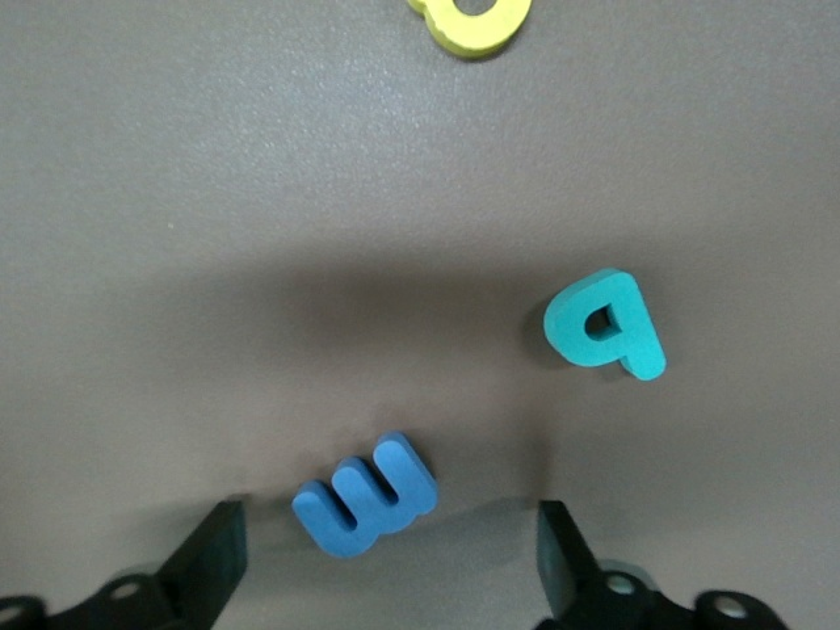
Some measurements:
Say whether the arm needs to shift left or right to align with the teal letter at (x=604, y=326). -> right
